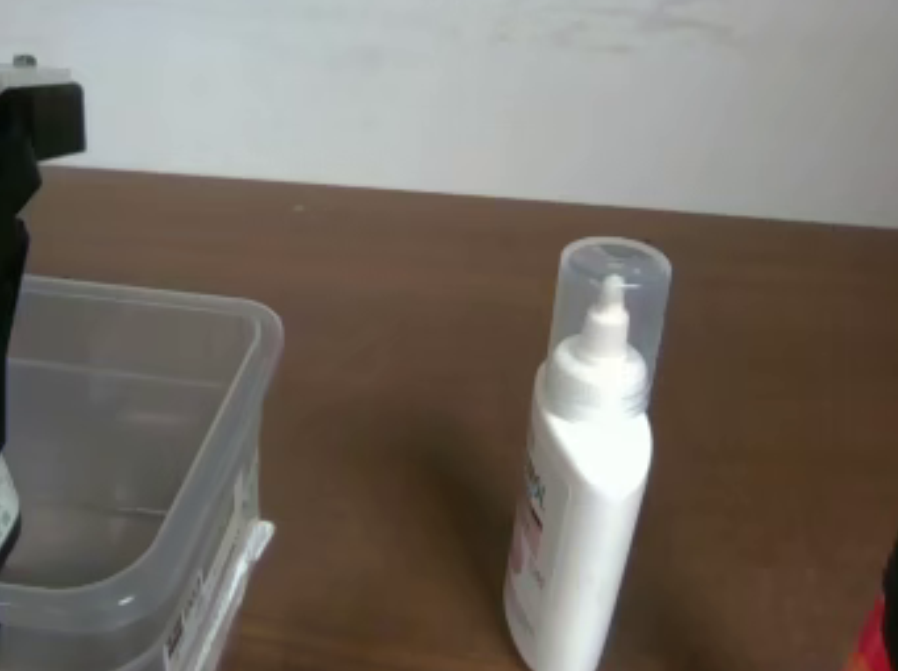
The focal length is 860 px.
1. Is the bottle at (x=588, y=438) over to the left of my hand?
No
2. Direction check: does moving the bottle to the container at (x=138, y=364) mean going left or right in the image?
Left
